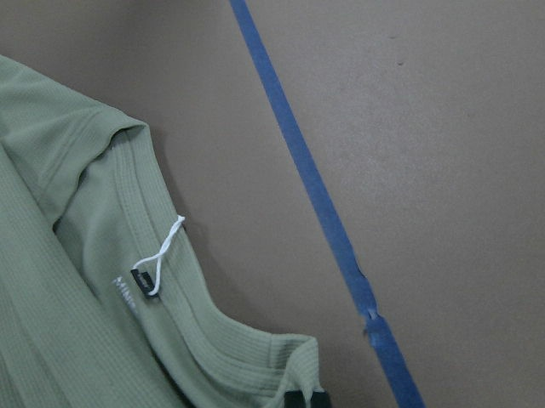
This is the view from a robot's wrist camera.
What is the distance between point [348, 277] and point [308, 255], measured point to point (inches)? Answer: About 0.9 in.
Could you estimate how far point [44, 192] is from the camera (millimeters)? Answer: About 233 mm.
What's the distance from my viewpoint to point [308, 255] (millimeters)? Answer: About 192 mm.
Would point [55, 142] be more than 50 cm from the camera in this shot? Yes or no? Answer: No.
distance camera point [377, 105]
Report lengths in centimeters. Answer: About 22.1 cm.
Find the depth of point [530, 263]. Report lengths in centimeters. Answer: About 17.4 cm.
